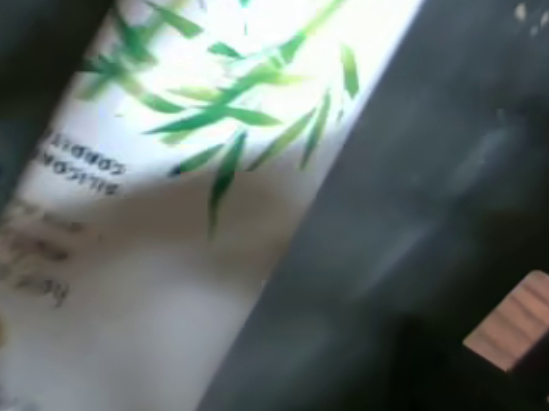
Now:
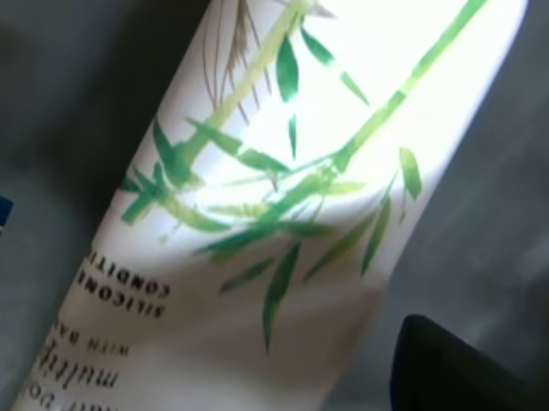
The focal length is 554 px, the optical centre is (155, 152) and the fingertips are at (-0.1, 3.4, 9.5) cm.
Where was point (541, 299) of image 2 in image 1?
[468, 209]
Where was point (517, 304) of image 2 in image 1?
[447, 215]
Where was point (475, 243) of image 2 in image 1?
[407, 160]
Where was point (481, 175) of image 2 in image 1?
[414, 97]
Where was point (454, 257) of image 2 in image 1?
[384, 170]
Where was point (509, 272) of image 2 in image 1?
[440, 185]
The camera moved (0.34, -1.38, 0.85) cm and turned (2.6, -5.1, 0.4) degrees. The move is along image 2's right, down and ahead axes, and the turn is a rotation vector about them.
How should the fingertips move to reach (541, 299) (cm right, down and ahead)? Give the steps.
Same point in image 1: (468, 209)
Lens distortion: small
With the camera's turn undone = (468, 209) rotated by (-2.6, 5.1, -0.4) degrees = (539, 236)
Shift in y = 236 - 299 = -63 px
Pixels from centre = 236 - 152 = 84 px
Depth = (focal length × move down - pixels from centre × move ahead) / shift = (554 × (-1.38) - 84 × 0.85) / (-63) = (-764.52 - 71.4) / (-63) = -835.92 / (-63) = 13.3 cm
Right of the camera ≈ 9.4 cm
Down from the camera ≈ 3.6 cm
Offset = (right, down, depth) - fingertips = (9.4, 3.6, 13.3) - (-0.1, 3.4, 9.5) = (9.5, 0.2, 3.8) cm
Between the fingers? no
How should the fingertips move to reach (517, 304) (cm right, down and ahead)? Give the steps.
Same point in image 1: (447, 215)
Lens distortion: small
With the camera's turn undone = (447, 215) rotated by (-2.6, 5.1, -0.4) degrees = (516, 242)
Shift in y = 242 - 304 = -62 px
Pixels from centre = 242 - 152 = 90 px
Depth = (focal length × move down - pixels from centre × move ahead) / shift = (554 × (-1.38) - 90 × 0.85) / (-62) = (-764.52 - 76.5) / (-62) = -841.02 / (-62) = 13.6 cm
Right of the camera = (x - centre x) × depth / focal length = (517 - 155) × 13.6 / 554 = 8.9 cm
Down from the camera = (y - centre y) × depth / focal length = (304 - 152) × 13.6 / 554 = 3.7 cm
Offset = (right, down, depth) - fingertips = (8.9, 3.7, 13.6) - (-0.1, 3.4, 9.5) = (9.0, 0.3, 4.1) cm
Between the fingers? no
